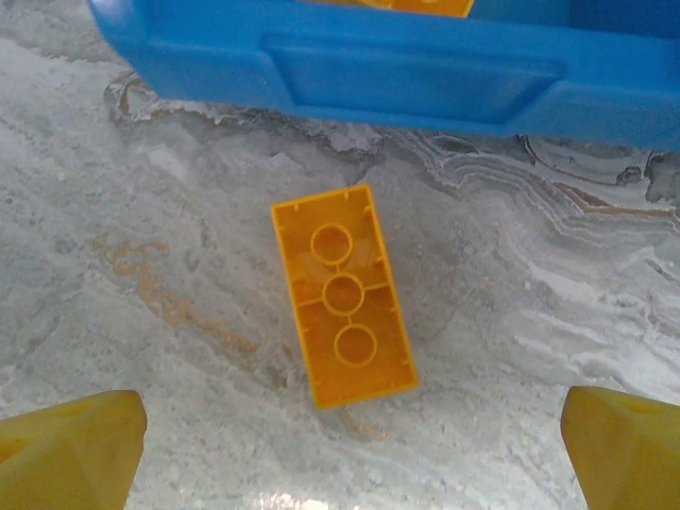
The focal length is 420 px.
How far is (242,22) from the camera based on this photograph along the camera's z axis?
0.330 feet

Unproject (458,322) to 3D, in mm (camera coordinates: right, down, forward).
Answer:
(40, 24, 148)

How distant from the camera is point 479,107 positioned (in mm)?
117

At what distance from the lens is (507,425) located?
14.4 centimetres

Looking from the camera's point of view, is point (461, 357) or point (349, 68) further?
point (461, 357)

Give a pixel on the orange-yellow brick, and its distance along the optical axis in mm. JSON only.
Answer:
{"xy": [342, 294], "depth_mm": 130}

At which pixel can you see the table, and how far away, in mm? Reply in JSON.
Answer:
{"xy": [553, 320], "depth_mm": 148}

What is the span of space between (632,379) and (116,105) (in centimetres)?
21.4

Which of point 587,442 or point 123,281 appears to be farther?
point 123,281

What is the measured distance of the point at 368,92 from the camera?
0.386 feet

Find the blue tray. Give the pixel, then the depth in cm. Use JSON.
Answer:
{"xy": [351, 64], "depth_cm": 10.5}

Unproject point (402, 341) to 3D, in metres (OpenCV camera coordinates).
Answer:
(0.017, 0.026, 0.127)

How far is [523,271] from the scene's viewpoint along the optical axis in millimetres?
150

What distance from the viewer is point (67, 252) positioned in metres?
0.151

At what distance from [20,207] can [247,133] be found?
8.8 cm

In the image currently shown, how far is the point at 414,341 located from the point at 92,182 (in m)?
0.132

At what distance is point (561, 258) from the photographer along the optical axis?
5.91 inches

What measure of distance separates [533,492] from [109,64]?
0.220 m

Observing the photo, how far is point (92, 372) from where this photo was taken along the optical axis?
5.76 inches
